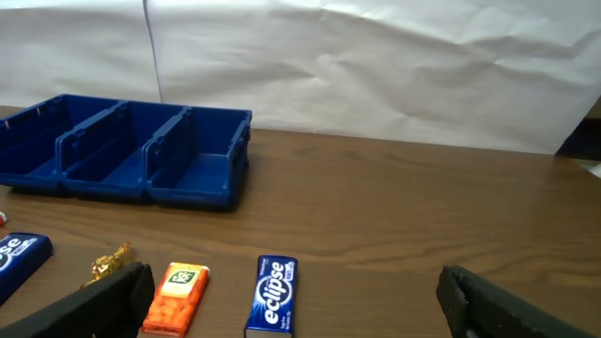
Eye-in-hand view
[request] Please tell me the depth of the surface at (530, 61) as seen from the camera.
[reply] Close to 52.7 centimeters.
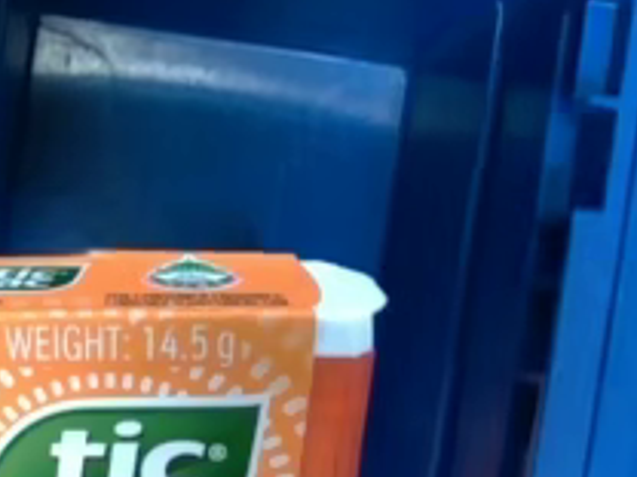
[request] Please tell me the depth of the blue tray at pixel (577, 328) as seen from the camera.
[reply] Close to 14.2 centimeters.
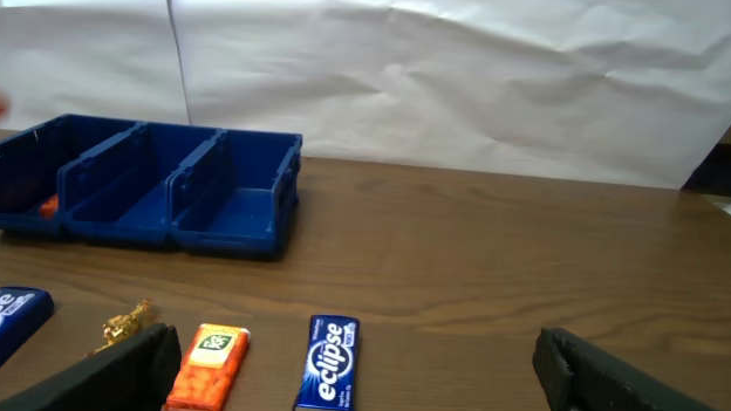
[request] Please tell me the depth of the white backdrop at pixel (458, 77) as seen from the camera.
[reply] Close to 54.1 centimeters.
